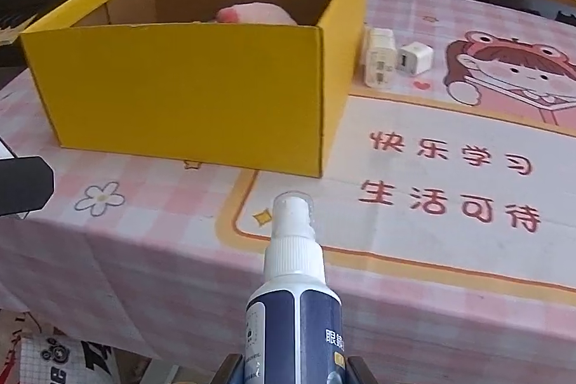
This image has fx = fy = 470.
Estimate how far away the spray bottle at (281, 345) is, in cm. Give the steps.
True span ~ 2.7 cm
Endpoints: (245, 346), (344, 345)
Span in pixels = sqrt((344 - 245)**2 + (346 - 345)**2) = 99 px
Depth = focal length * true span / span in pixels = 470 * 2.7 / 99 = 12.8 cm
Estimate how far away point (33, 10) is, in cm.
62.2
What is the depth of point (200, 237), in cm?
30.7
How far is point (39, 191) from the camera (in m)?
0.144
